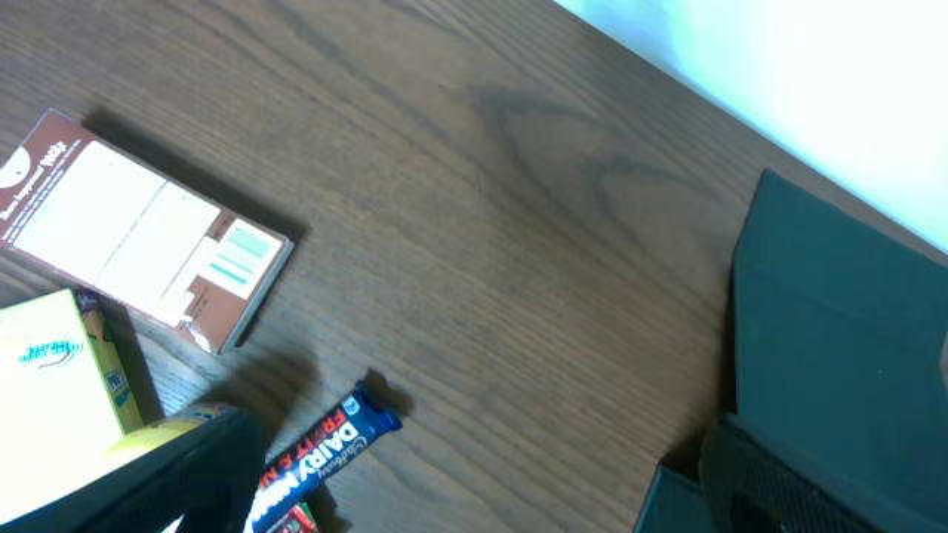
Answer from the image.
### Tell me the along-axis distance from the gripper's tips to the barcode packet at pixel (104, 221). (Unit: cm) Leave out the unit.
17.7

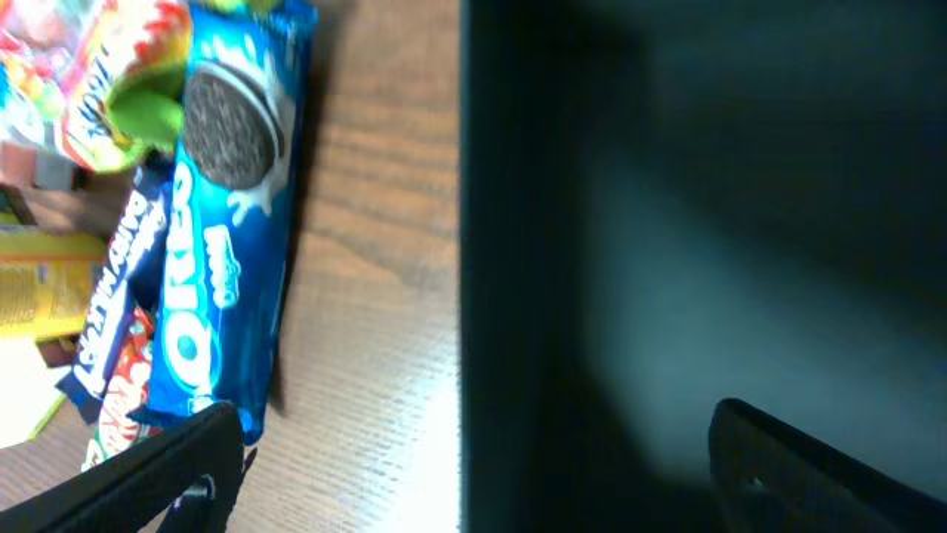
### Tell me the along-axis distance from the gripper's tips to the Oreo packet at pixel (247, 64). (Unit: cm) Leave out the unit.
12.2

